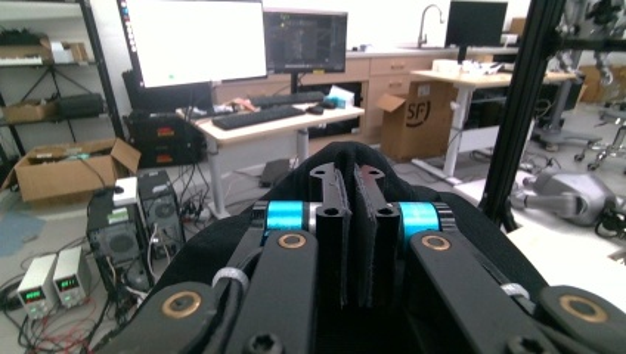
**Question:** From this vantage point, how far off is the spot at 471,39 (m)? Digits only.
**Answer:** 2.756

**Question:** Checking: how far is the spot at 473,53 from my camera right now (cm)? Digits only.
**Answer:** 295.5

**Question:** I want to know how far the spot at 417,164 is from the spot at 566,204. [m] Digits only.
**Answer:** 1.075

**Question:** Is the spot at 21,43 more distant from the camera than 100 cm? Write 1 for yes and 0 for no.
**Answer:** 1

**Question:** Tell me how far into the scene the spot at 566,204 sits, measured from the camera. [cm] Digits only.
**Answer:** 165.4

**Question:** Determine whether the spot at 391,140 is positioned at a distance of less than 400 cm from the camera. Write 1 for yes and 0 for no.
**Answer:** 1

